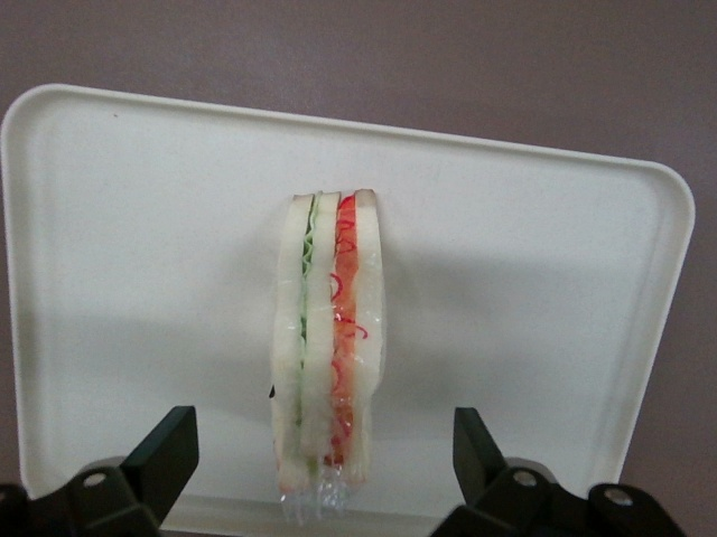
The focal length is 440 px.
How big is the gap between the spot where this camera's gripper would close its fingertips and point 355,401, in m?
0.018

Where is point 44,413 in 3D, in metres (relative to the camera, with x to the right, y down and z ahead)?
(-0.199, 0.087, 0.271)

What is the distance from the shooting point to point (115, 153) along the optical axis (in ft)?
0.783

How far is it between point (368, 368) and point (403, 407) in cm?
10.1

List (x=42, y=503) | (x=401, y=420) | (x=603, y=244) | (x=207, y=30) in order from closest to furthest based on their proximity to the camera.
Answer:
(x=42, y=503) → (x=207, y=30) → (x=603, y=244) → (x=401, y=420)

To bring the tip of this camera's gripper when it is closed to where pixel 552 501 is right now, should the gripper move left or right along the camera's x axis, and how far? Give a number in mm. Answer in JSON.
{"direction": "right", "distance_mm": 56}

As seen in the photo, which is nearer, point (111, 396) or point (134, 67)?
point (134, 67)

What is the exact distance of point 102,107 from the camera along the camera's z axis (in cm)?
23.3

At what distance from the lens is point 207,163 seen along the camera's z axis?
0.241m

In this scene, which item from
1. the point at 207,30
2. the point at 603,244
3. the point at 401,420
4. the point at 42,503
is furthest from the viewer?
the point at 401,420

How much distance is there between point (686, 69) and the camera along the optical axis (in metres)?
0.235

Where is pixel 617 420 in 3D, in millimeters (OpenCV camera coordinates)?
(166, 94, 279)

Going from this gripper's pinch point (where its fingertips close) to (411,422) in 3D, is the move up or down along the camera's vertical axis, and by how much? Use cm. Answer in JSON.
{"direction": "down", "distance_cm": 4.3}

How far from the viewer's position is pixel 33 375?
26.5cm

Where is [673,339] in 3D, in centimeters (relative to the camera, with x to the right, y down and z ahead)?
(19.5, 4.1, 26.9)

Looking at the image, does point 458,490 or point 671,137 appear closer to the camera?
point 671,137

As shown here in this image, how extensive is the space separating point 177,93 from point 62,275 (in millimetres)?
126

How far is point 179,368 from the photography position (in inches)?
10.53

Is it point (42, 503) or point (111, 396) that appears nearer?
point (42, 503)

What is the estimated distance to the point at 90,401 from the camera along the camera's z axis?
0.889ft

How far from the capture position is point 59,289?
0.836 ft

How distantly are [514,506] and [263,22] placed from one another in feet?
0.791

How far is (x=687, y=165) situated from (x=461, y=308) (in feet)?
0.496

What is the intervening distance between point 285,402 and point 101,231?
15.7cm

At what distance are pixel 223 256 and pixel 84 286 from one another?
0.279 ft

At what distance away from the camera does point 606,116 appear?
23.9cm

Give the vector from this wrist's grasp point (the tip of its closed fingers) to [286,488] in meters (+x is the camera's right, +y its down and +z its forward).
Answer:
(-0.017, 0.032, 0.007)
